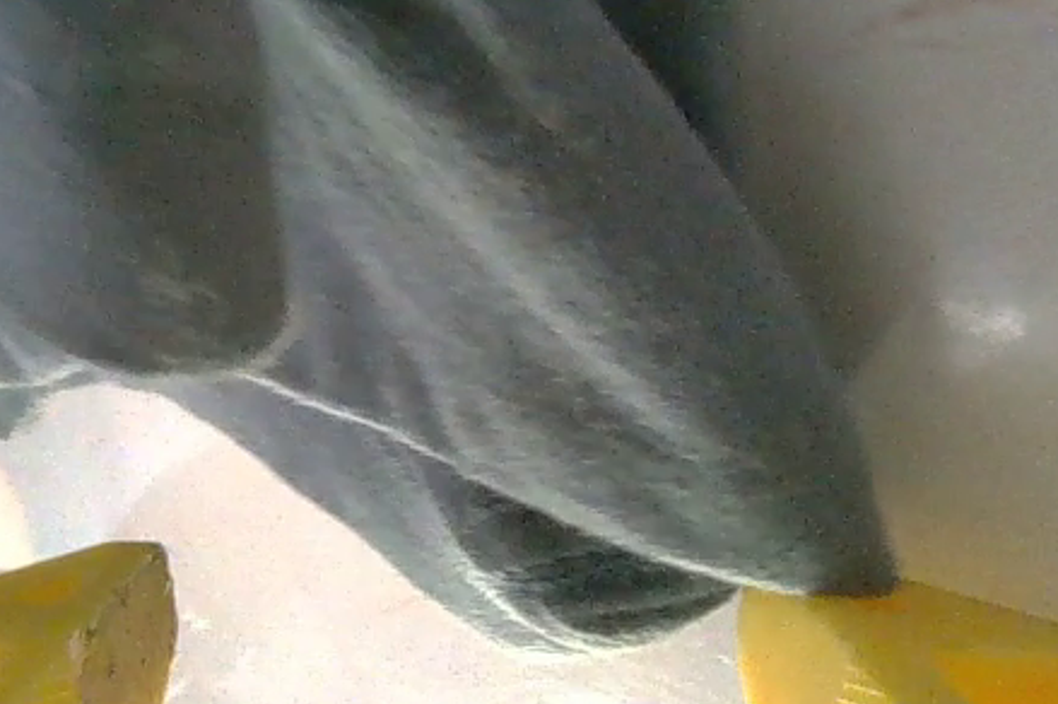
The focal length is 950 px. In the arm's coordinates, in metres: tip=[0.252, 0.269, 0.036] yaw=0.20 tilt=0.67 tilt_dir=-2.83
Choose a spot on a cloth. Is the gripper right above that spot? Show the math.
Cloth: at (225, 42)
Where the gripper would land: (500, 547)
Offset right in the picture ~ -0.018 m
Offset up in the picture ~ 0.054 m
Picture right, in the arm's axes = (cos(yaw), sin(yaw)) = (cos(0.20), sin(0.20)) = (0.980, 0.199)
Picture up, in the arm's axes = (-sin(yaw), cos(yaw)) = (-0.199, 0.980)
Move = offset right * picture right + offset up * picture up = -0.018 * (0.980, 0.199) + 0.054 * (-0.199, 0.980) = (-0.028, 0.049) m
Target = tip + move = (0.252, 0.269) + (-0.028, 0.049) = (0.224, 0.318) m
Length of the move = sqrt((-0.028)**2 + 0.049**2) = 0.056 m
Lined up (within 0.02 m)? 0.056 >= 0.02, so no
